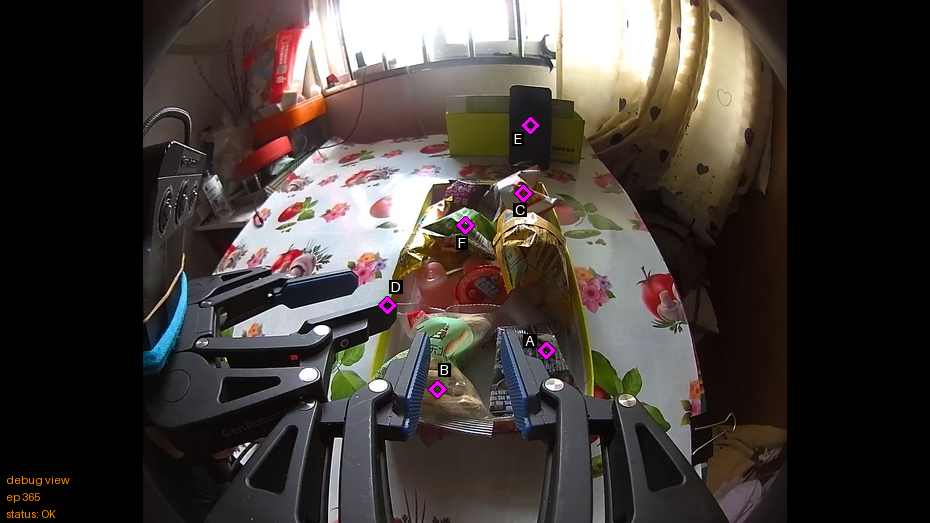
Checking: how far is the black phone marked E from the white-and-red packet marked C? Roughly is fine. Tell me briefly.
Approximately 23 cm.
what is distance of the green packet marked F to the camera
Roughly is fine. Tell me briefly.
Close to 21 cm.
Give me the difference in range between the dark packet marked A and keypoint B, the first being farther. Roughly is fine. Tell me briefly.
Around 2 cm deeper.
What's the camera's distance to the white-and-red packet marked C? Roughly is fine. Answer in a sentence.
I'd estimate 25 cm.
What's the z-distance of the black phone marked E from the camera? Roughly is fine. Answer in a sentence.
It's about 37 cm away.
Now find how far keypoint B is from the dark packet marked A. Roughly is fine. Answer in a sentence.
It's about 7 cm.
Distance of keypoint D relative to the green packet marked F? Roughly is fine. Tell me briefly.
Straight line: 10 cm.
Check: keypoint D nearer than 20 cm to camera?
yes
